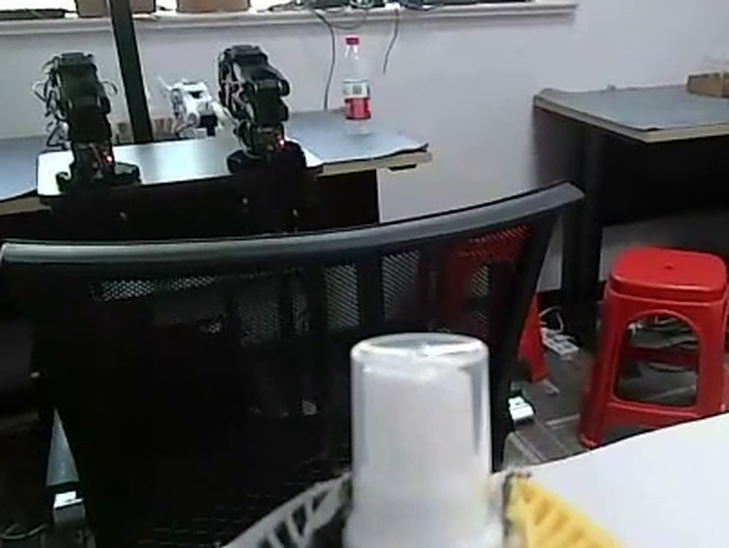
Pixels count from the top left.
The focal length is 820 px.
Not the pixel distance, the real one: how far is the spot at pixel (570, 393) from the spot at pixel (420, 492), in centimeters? Around 197.1 centimeters, point to point.
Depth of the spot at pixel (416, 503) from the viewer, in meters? Depth: 0.111 meters.
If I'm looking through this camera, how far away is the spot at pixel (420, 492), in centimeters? 11.1 centimeters, roughly.
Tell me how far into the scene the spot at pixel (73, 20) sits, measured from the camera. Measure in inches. About 71.3 inches.
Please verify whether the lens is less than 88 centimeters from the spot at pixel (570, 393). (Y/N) N
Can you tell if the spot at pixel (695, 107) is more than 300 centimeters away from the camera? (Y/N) N
